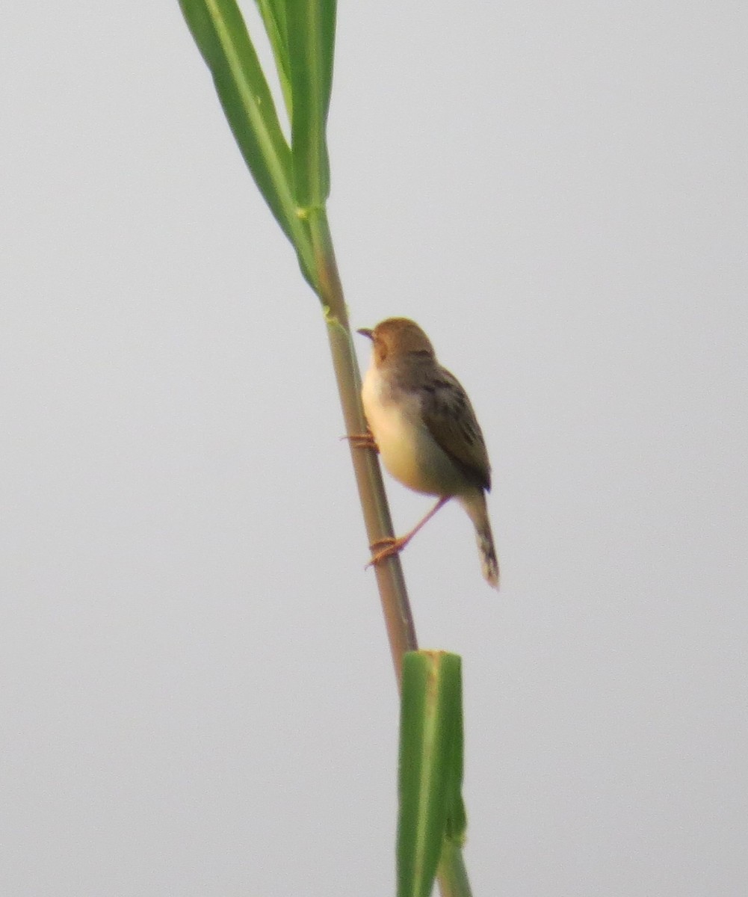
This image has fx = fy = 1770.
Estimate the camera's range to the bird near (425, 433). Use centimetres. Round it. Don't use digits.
sixty-nine centimetres

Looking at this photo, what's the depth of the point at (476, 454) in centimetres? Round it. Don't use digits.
seventy-two centimetres

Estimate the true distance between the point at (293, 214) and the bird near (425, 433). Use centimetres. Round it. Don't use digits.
nineteen centimetres

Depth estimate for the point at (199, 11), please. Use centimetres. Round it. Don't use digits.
fifty-three centimetres

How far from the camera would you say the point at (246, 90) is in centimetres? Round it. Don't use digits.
fifty-three centimetres

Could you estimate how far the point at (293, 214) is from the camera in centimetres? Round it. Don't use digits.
fifty-one centimetres

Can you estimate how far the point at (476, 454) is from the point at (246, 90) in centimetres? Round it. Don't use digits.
twenty-three centimetres

